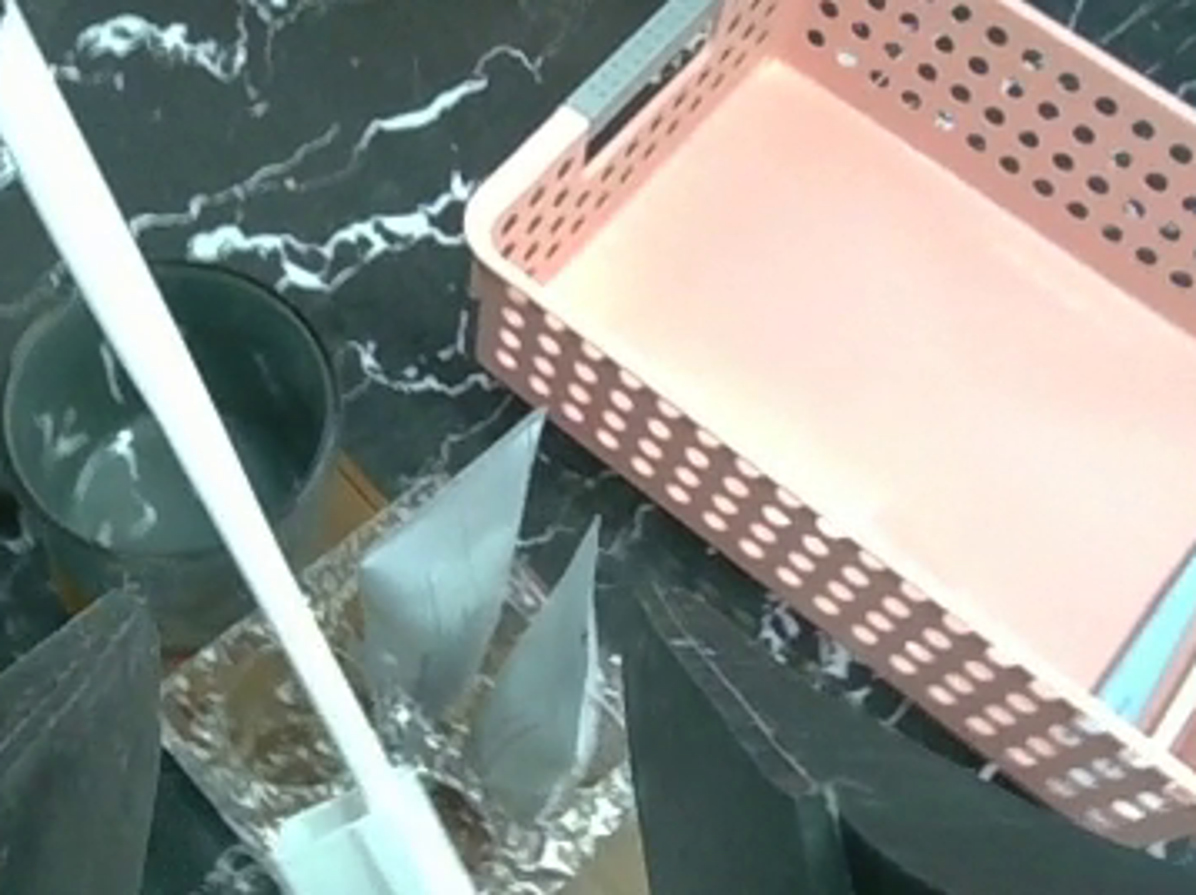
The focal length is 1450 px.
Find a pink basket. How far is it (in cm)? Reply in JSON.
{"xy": [907, 288], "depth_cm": 54.2}
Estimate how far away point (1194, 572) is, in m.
0.492
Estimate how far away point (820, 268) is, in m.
0.544
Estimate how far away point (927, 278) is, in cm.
54.4
